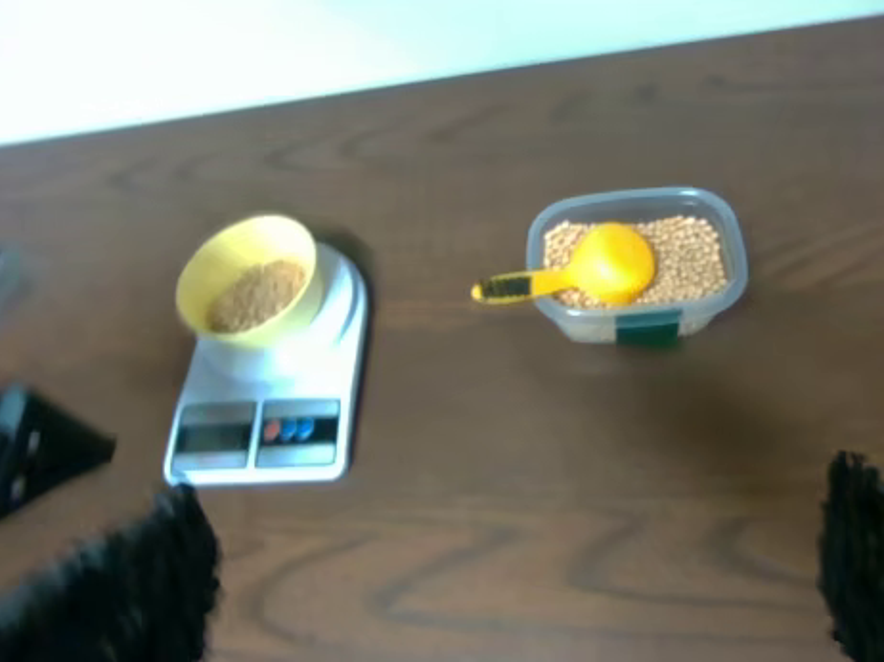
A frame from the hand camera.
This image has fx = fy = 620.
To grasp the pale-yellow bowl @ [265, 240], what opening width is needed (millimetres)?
Around 116 millimetres, I'd say.

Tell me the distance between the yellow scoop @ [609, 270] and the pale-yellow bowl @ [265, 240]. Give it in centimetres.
Looks like 30 centimetres.

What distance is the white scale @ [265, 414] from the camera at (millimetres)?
The camera is 503 millimetres from the white scale @ [265, 414].

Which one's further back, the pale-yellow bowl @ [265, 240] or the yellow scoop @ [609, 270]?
The farther one is the pale-yellow bowl.

